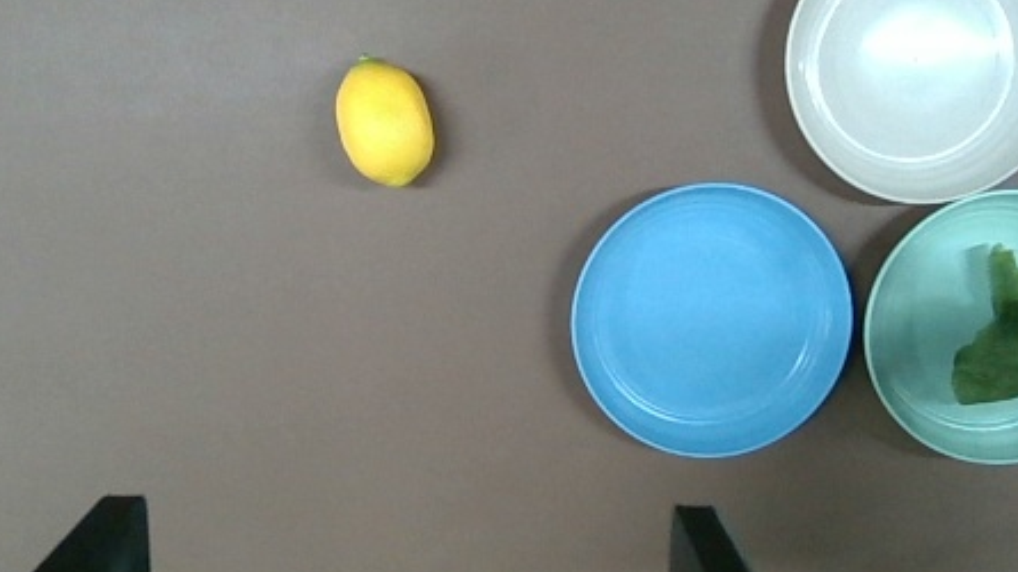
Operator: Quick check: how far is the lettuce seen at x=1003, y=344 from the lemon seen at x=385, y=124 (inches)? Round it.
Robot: 18
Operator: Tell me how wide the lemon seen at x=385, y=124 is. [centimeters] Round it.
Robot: 6
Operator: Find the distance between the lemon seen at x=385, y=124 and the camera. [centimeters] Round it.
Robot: 58
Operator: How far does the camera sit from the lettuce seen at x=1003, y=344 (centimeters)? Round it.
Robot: 62
